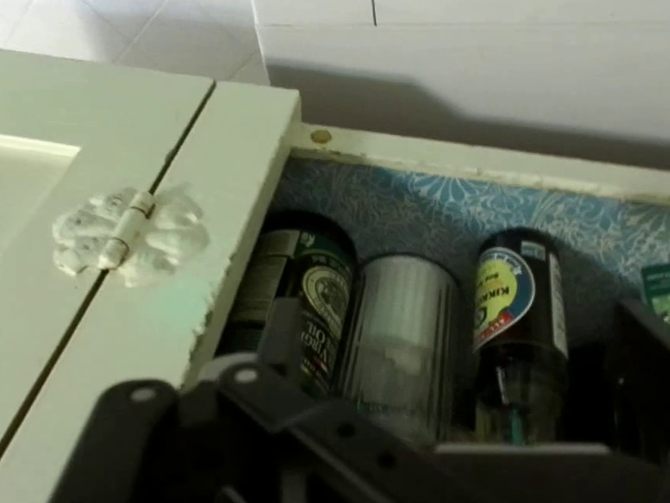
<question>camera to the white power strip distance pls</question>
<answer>Not in this picture.</answer>
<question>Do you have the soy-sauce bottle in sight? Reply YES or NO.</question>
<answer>YES.</answer>
